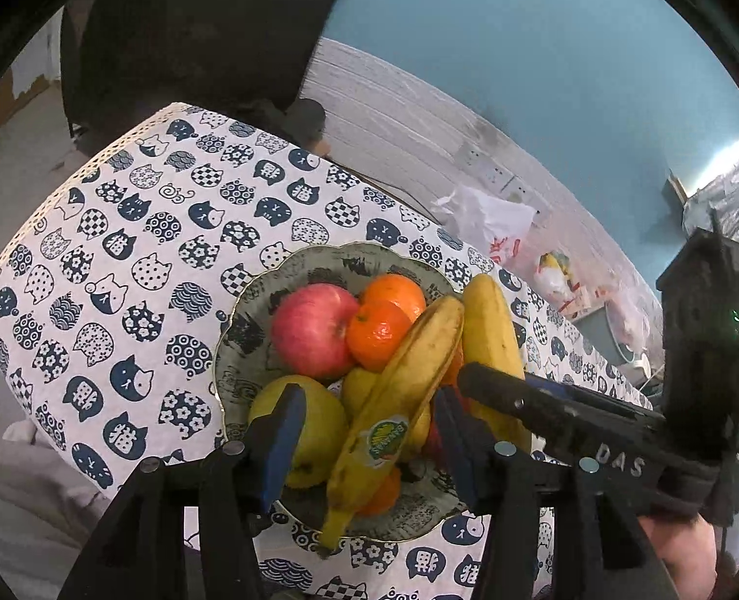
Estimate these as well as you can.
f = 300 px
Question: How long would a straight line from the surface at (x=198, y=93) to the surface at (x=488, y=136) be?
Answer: 70.3 centimeters

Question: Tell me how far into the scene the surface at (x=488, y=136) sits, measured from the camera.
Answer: Somewhere near 67.8 centimeters.

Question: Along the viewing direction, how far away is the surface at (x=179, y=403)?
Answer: It's about 18.4 centimeters away.

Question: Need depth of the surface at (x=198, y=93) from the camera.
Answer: Approximately 40.1 centimeters.

